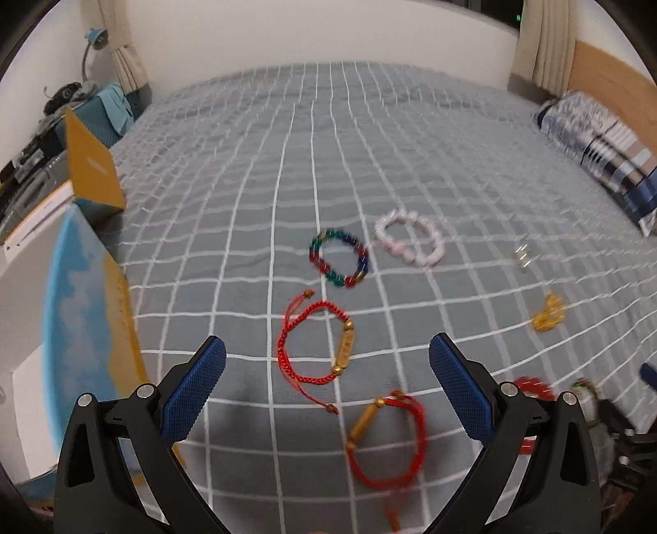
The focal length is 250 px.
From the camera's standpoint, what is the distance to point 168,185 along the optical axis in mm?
362

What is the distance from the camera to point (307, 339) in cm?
19.5

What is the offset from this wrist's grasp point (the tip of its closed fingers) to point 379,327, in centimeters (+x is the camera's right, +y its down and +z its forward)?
(4.3, 1.1, 6.6)

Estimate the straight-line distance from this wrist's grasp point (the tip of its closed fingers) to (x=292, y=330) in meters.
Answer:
0.074

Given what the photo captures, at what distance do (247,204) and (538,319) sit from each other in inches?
14.07

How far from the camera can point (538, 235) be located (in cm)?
25.8

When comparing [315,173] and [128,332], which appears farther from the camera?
[315,173]

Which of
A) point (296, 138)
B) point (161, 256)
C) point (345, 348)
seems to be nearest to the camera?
point (345, 348)

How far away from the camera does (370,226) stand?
263 millimetres

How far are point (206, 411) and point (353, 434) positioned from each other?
0.353 feet

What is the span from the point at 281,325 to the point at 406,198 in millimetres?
216

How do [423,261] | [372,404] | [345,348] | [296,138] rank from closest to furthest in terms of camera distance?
[372,404]
[345,348]
[423,261]
[296,138]

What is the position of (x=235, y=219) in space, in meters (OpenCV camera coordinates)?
(-0.106, -0.058, 0.277)

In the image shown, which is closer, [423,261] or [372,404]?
[372,404]

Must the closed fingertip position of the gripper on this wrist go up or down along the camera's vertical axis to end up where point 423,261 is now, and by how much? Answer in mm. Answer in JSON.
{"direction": "up", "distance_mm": 43}

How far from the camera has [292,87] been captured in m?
0.675

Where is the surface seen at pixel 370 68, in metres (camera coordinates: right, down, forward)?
(0.166, -0.764, 0.722)

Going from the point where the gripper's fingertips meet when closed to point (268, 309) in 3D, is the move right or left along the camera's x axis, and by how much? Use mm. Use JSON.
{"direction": "left", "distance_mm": 48}

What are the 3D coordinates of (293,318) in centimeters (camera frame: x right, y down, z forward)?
(-2.7, 4.0, 20.3)

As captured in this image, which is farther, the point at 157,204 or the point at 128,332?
the point at 157,204

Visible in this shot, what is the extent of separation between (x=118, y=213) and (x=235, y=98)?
582mm

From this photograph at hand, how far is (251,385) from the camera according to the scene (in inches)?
6.61

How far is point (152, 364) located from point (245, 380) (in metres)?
0.091

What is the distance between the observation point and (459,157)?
15.88 inches

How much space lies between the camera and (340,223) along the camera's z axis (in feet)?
0.884

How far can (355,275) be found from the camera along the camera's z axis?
0.225 meters

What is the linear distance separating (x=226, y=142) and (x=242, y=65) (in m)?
0.661
